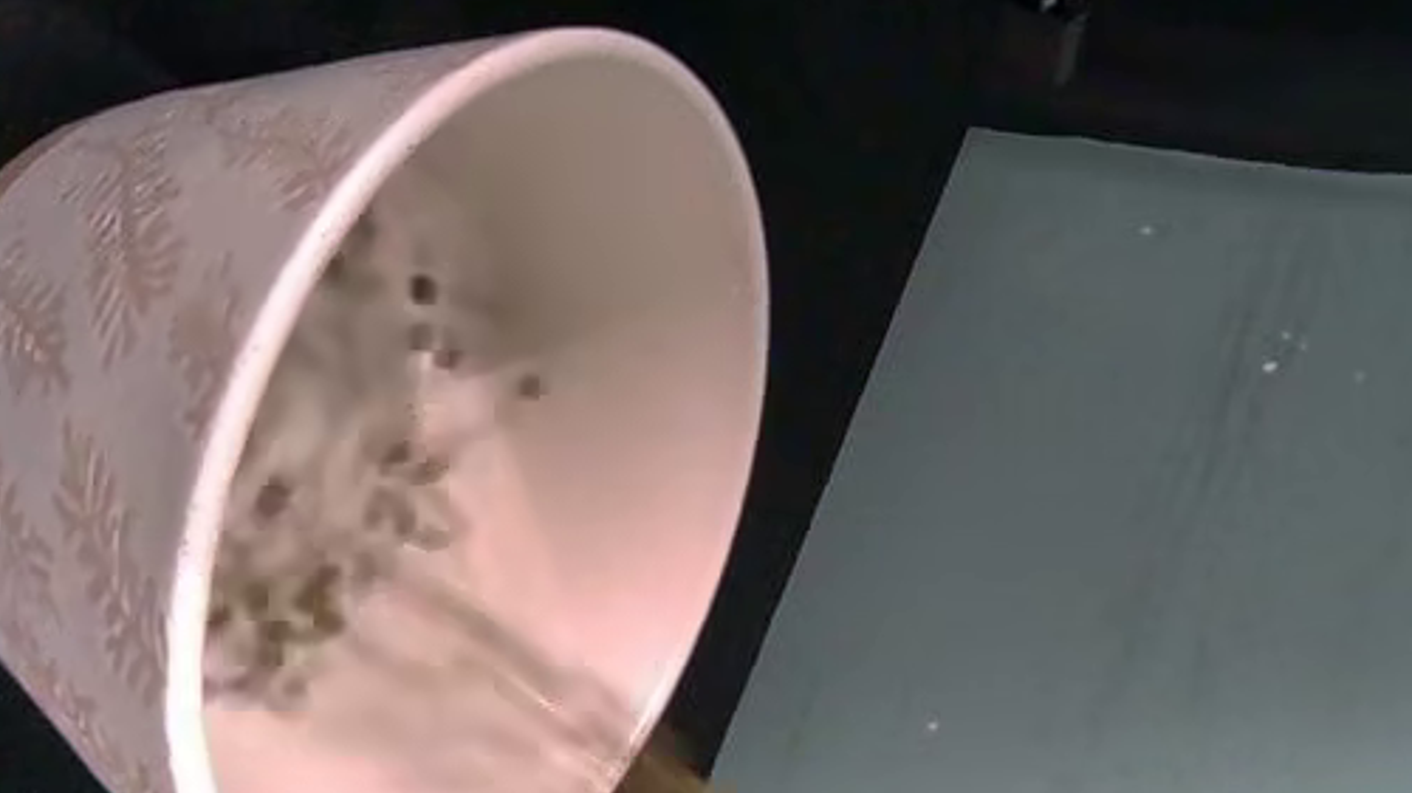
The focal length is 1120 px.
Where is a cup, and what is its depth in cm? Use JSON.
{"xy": [103, 311], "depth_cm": 11.9}
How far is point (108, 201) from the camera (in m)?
0.129
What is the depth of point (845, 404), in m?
0.509
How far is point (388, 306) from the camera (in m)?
0.203
